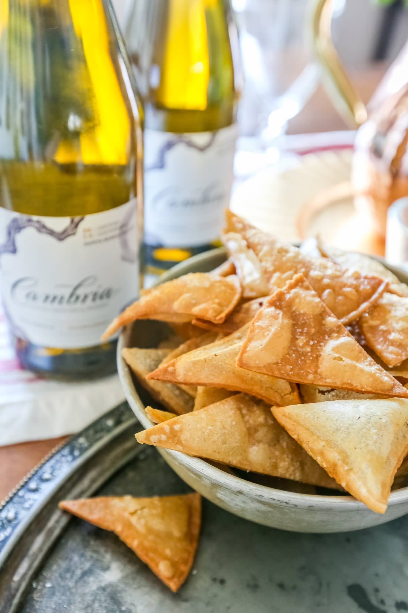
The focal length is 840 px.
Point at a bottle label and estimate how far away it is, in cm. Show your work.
Pixel: (187, 185)
Edges: (172, 245), (200, 131)
Apparent size = √((200 - 172)² + (245 - 131)²) = 117 px
Real size ≈ 7.9 cm
Distance from the camera = focal length × real size / apparent size = 840 × 7.9 / 117 = 56.7 cm
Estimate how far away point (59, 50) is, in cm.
48.0
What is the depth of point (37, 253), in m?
0.463
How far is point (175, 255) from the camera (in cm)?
61.4
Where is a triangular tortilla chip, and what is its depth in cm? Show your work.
Pixel: (238, 439)
Edges: (139, 432), (334, 481)
Apparent size = √((334 - 139)² + (481 - 432)²) = 201 px
Real size ≈ 8.9 cm
Distance from the camera = focal length × real size / apparent size = 840 × 8.9 / 201 = 37.2 cm
